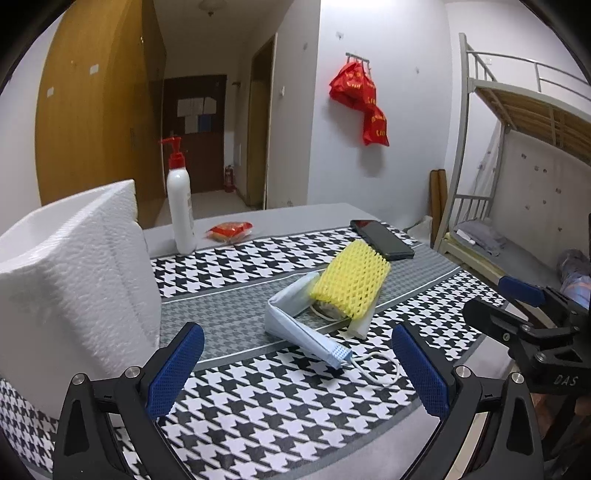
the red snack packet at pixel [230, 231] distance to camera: 16.0 in
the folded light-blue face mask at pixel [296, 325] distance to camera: 7.5 in
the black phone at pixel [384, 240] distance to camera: 17.1 in
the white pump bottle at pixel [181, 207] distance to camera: 12.8 in
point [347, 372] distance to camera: 7.7 in
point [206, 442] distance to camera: 4.9 in
